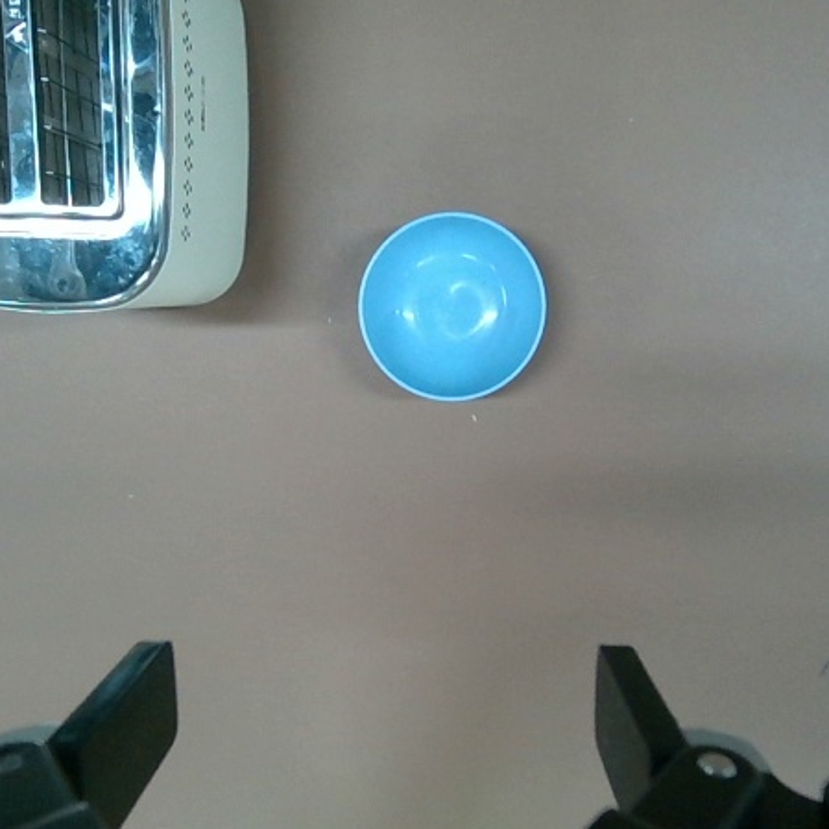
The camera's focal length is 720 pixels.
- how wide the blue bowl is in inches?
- Roughly 5.5 inches.
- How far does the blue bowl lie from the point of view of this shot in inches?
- Roughly 22.3 inches.
